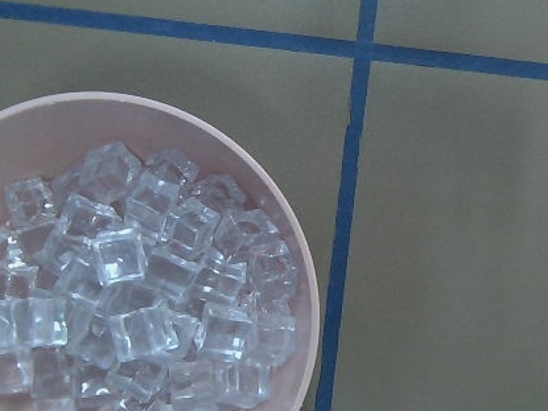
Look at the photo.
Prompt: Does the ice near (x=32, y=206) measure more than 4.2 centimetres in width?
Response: No

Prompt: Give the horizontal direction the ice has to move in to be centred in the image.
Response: Right

